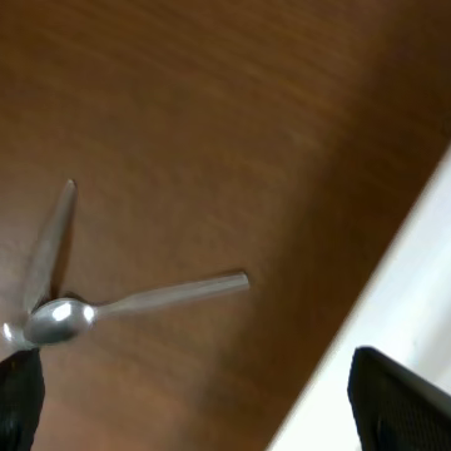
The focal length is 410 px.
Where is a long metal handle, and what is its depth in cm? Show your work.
Pixel: (143, 301)
Endpoints: (96, 311), (247, 280)
Size in the image = √((247 − 96)² + (311 − 280)²) = 154 px
Real size ≈ 9.7 cm
Depth = focal length × real size / size in the image = 410 × 9.7 / 154 = 25.8 cm
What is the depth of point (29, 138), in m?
0.23
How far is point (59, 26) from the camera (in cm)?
21.9
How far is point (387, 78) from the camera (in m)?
0.20
